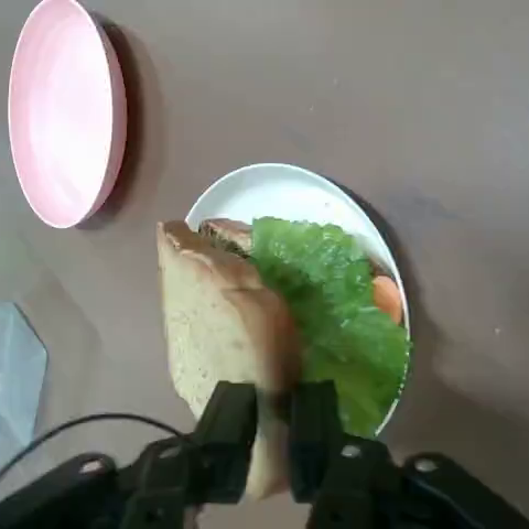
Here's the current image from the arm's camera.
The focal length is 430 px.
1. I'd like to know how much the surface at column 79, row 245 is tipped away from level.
About 0°.
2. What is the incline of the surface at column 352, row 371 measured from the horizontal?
About 20°.
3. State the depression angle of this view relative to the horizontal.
About 48°.
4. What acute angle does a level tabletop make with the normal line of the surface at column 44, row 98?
About 72°.
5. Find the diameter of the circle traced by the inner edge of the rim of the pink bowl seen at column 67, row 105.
About 192 millimeters.
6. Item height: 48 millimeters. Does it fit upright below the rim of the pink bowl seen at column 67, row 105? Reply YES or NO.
NO.
